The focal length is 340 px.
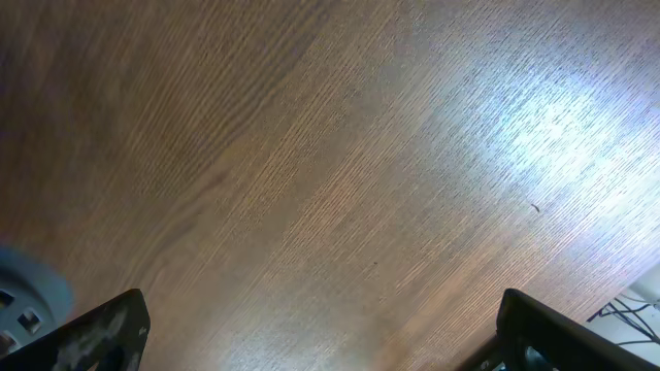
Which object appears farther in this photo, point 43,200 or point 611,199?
point 611,199

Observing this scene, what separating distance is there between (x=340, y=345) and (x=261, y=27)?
0.962 feet

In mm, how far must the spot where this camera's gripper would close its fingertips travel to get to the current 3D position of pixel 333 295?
223

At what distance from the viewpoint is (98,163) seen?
250 mm

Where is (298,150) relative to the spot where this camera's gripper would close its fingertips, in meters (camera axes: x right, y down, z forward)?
(-0.021, -0.060, 0.159)

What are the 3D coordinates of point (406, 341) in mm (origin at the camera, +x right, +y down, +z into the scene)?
(80, 159, 335)

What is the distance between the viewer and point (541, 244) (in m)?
0.30

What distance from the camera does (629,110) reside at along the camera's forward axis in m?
0.26

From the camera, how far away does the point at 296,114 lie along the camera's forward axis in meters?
0.24

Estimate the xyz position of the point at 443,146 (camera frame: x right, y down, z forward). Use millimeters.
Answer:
(91, -29, 259)

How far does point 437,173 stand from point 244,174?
0.15 metres

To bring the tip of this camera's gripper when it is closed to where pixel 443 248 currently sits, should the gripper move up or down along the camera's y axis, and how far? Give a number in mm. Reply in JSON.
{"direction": "down", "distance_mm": 22}

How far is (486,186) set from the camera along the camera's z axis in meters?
0.27

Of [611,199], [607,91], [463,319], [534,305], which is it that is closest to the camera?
[534,305]

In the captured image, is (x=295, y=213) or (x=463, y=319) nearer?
(x=295, y=213)

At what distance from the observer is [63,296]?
0.931 ft

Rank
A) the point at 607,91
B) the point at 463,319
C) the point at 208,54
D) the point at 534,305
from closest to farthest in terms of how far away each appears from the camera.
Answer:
the point at 534,305 < the point at 208,54 < the point at 607,91 < the point at 463,319

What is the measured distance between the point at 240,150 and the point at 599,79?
27.2 cm

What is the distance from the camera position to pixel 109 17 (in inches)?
8.44

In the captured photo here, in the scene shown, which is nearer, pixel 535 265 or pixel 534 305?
pixel 534 305

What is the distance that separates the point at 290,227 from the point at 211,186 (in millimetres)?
71

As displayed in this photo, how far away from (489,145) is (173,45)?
0.24 m

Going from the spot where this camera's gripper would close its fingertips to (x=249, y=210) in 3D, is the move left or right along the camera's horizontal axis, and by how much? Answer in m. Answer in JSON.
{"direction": "left", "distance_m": 0.063}

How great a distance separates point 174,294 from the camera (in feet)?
0.98

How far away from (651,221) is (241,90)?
36.8 centimetres

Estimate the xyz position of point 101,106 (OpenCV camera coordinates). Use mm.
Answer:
(-160, -55, 235)

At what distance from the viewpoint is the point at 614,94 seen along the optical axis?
0.25 metres
